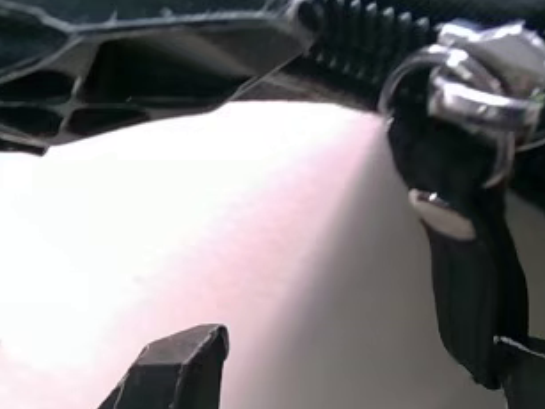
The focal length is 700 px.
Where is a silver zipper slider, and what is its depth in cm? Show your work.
Position in the image: (499, 82)
Opposite edges: (432, 45), (534, 147)
Span in pixels = √((534 − 432)² + (147 − 45)²) = 144 px
True span ≈ 1.6 cm
Depth = focal length × true span ÷ span in pixels = 700 × 1.6 ÷ 144 = 7.8 cm
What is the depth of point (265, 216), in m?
0.151
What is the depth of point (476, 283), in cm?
8.4
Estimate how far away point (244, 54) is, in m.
0.076
